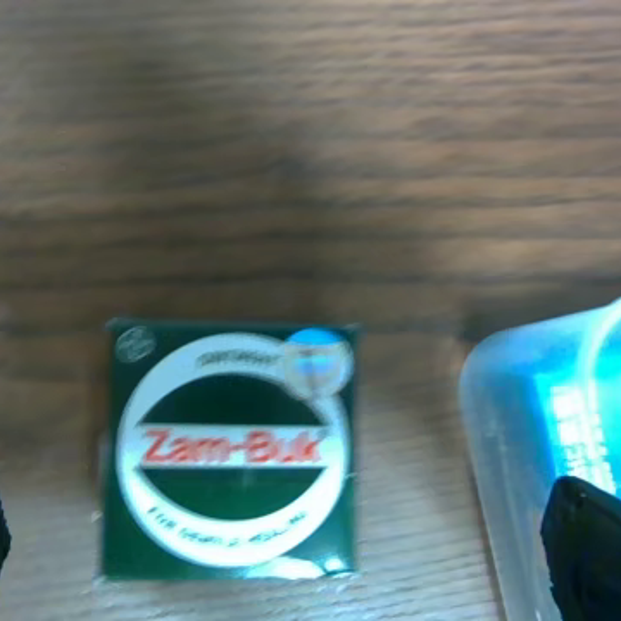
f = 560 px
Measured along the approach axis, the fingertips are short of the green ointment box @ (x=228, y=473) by 3.5 cm.
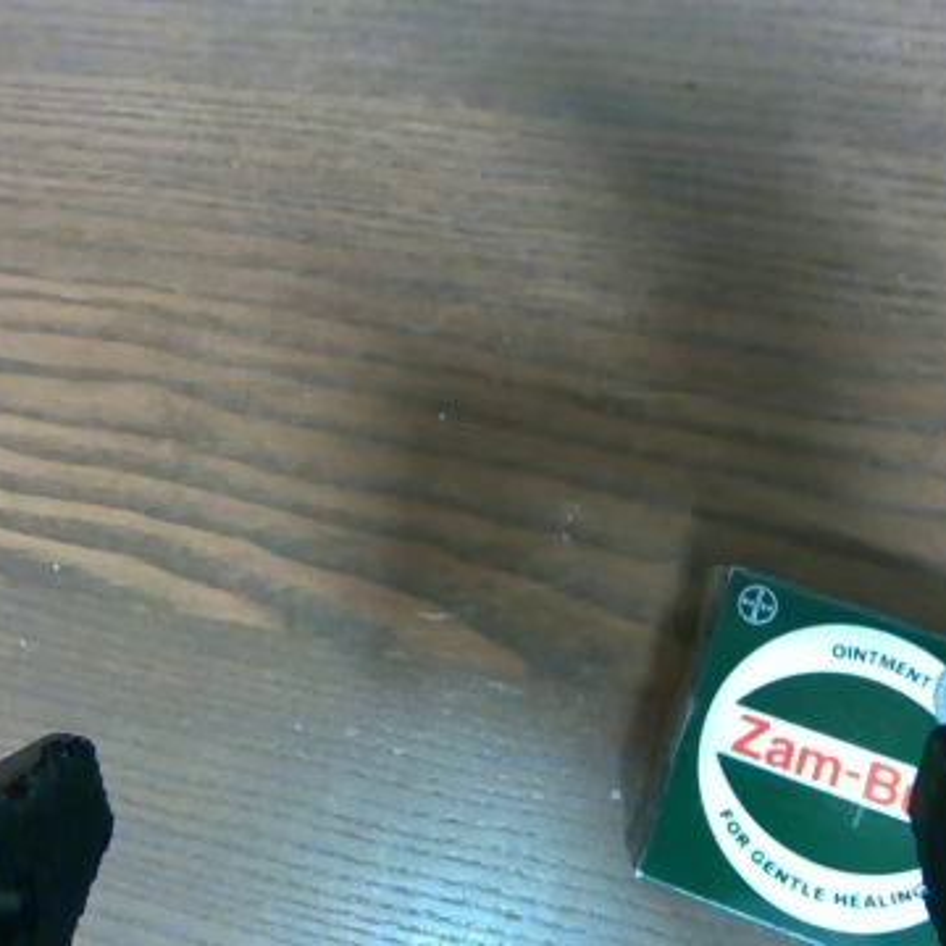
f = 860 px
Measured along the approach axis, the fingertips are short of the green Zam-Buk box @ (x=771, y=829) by 4.3 cm.
